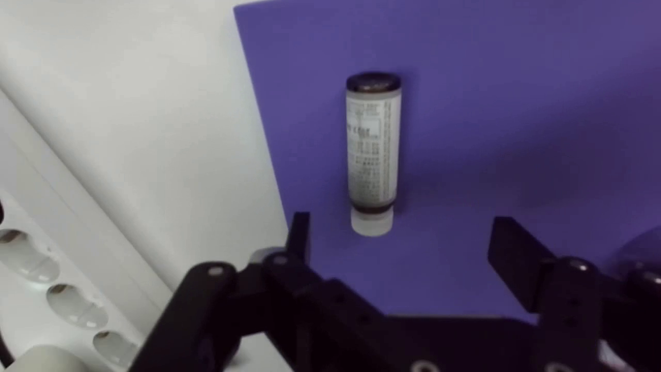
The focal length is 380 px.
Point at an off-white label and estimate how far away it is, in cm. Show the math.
Position in the image: (367, 155)
Edge pixels: (347, 150), (398, 150)
Apparent size = 398 - 347 = 51 px
Actual size ≈ 2.3 cm
Distance from the camera = focal length × actual size / apparent size = 380 × 2.3 / 51 = 17.1 cm
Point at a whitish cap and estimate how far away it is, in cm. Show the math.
Position in the image: (372, 223)
Edge pixels: (350, 222), (392, 221)
Apparent size = √((392 - 350)² + (222 - 221)²) = 42 px
Actual size ≈ 2.2 cm
Distance from the camera = focal length × actual size / apparent size = 380 × 2.2 / 42 = 19.9 cm
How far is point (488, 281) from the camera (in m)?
0.226
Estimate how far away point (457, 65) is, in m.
0.168
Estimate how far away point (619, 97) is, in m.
0.165
